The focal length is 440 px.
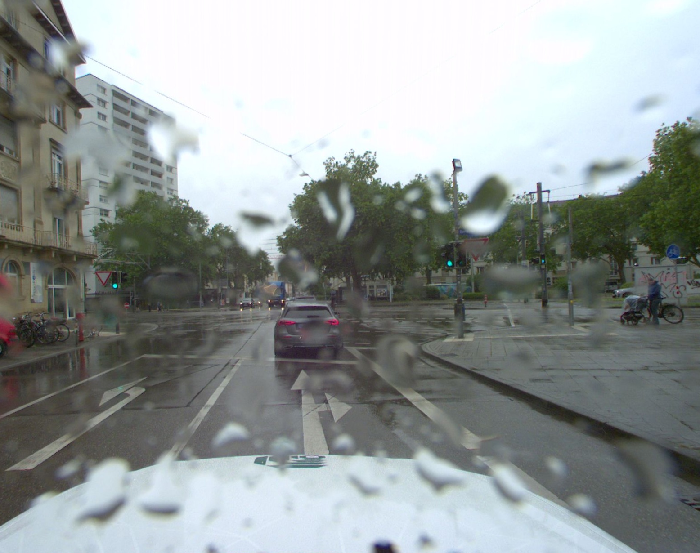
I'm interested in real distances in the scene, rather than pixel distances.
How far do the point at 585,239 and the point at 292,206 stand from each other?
154ft

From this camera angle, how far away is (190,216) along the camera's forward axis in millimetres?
75931

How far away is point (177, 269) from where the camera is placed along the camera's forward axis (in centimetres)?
7251

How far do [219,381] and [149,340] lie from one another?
4871 centimetres

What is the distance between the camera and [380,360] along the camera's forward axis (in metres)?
10.2

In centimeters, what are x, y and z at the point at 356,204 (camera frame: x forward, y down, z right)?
(5721, -913, 27)

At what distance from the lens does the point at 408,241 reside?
55.4 metres

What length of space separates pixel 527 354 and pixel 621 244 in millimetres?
80442

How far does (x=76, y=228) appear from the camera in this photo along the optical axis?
27242 millimetres

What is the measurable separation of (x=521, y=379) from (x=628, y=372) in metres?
1.65

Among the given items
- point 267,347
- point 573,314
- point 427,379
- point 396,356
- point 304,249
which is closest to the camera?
point 427,379

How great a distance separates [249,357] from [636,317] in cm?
1481

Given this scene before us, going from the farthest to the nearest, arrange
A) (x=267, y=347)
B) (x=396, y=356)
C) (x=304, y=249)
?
(x=304, y=249) → (x=396, y=356) → (x=267, y=347)

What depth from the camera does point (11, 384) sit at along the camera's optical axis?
11375 mm

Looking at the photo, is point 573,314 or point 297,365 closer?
point 297,365

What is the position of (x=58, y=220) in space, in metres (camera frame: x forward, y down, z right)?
(25.92, -3.61, -19.06)

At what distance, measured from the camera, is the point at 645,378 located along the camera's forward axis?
7179 millimetres

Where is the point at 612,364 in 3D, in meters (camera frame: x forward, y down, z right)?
(8.39, 1.53, 4.46)

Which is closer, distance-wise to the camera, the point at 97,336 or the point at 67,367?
the point at 67,367

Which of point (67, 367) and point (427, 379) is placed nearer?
point (427, 379)

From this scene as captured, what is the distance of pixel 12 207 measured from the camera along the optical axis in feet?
67.8

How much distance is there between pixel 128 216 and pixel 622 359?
7634 cm

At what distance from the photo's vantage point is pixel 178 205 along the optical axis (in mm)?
76233
